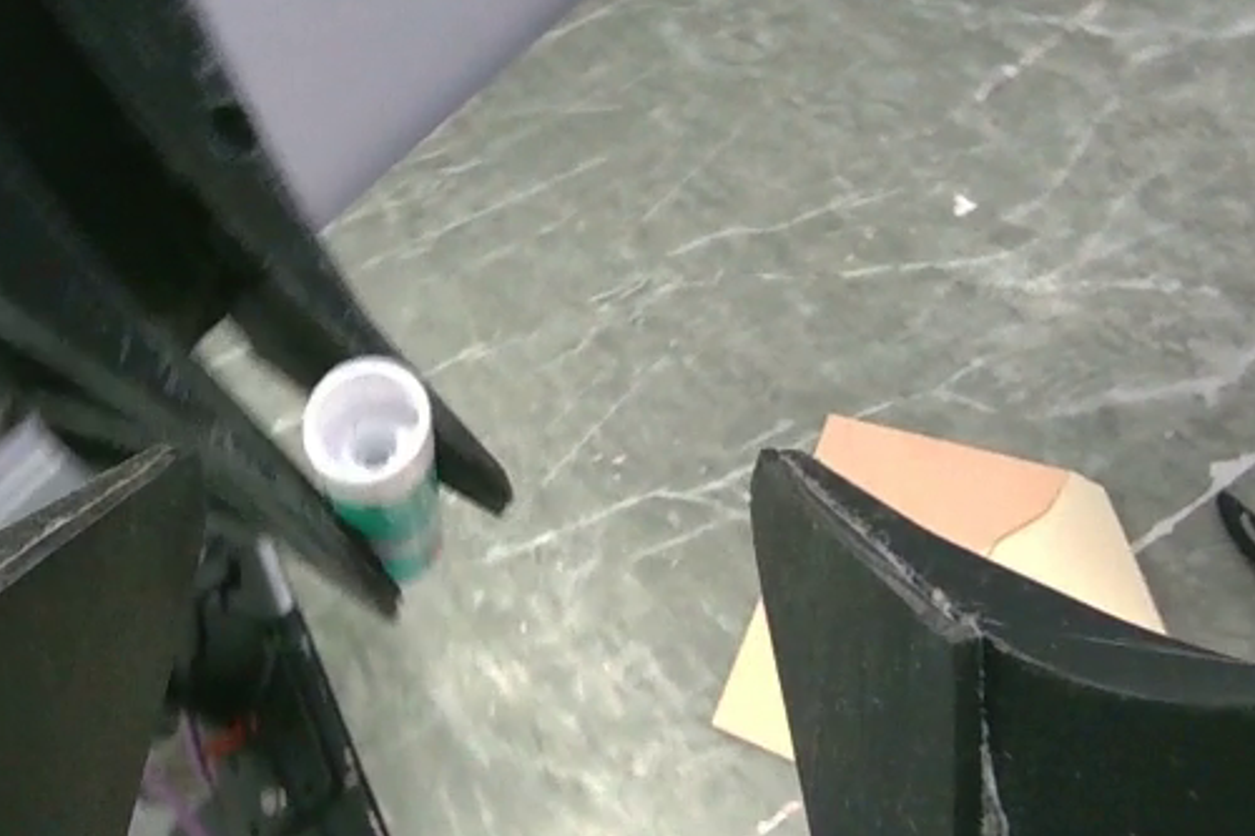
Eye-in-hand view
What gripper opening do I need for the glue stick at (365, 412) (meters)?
Around 0.018 m
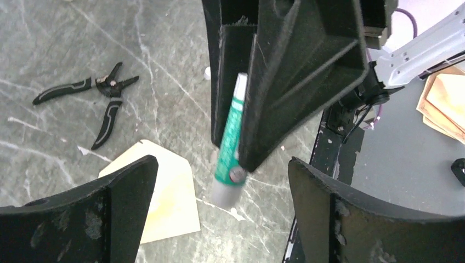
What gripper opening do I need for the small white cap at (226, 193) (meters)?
Around 0.016 m
